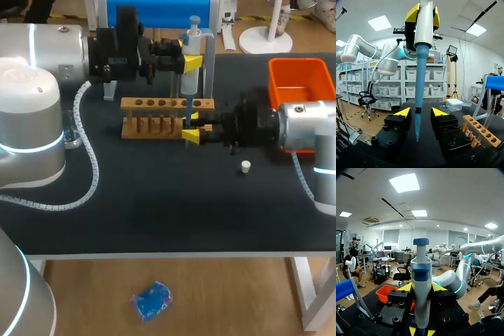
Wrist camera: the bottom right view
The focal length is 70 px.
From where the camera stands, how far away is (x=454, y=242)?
4860 mm

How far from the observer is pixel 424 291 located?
0.076 metres

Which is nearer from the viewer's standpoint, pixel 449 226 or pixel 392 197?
pixel 392 197

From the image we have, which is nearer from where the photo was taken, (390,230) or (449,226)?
(449,226)

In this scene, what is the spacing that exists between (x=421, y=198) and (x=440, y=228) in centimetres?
324.0

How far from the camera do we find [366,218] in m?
2.862

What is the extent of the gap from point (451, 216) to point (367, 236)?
5.381 meters

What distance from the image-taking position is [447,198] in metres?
1.613

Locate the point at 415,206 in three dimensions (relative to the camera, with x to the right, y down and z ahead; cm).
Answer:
(-17.3, -163.4, 229.2)

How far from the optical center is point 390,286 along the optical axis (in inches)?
21.42

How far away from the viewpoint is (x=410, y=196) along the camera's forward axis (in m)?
1.689

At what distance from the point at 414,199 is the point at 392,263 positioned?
12.705 feet

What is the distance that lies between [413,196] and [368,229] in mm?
4414

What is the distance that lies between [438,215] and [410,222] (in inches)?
64.72

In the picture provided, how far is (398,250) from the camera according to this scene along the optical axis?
5203 millimetres

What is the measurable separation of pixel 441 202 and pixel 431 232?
3083 mm

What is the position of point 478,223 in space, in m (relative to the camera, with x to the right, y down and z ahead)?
(2.953, -1.483, 2.701)

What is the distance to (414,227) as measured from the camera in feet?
16.088

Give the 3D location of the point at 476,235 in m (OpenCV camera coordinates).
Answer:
(4.430, -1.370, 4.472)

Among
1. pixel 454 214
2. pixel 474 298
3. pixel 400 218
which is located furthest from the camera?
pixel 400 218

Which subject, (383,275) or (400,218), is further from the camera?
(400,218)

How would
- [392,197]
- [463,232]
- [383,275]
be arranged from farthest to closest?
[463,232]
[383,275]
[392,197]

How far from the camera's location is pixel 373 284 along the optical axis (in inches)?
71.14
